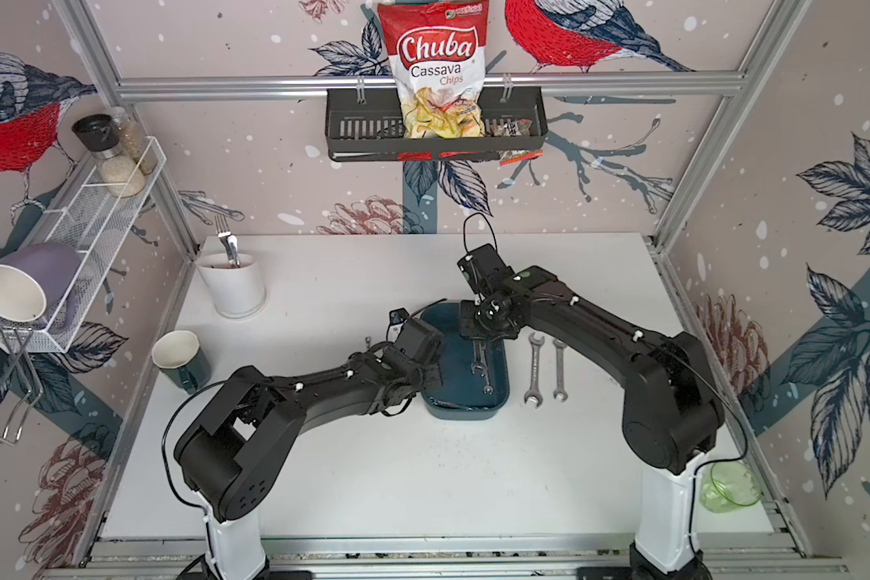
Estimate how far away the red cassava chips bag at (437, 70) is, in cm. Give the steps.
Edge pixels: (390, 73), (484, 66)
Actual span ≈ 16.1 cm
Apparent span = √((484 − 390)² + (73 − 66)²) = 94 px
Focal length ≈ 490 px
Depth = focal length × actual span / apparent span = 490 × 16.1 / 94 = 83.9 cm
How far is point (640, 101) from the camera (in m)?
1.018
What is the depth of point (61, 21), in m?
0.831
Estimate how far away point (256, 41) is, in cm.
91.4
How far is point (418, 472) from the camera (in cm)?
87.7
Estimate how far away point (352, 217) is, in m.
1.237
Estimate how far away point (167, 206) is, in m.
1.150
